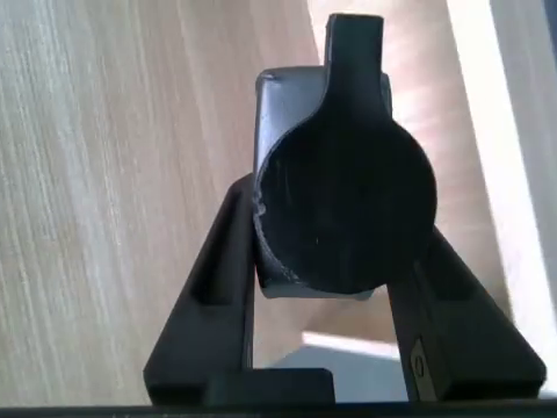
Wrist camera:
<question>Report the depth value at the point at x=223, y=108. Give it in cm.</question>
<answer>Its depth is about 41.3 centimeters.</answer>
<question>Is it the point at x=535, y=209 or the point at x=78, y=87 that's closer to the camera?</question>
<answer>The point at x=535, y=209, it seems.</answer>
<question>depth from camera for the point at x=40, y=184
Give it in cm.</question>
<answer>Looks like 28.8 centimeters.</answer>
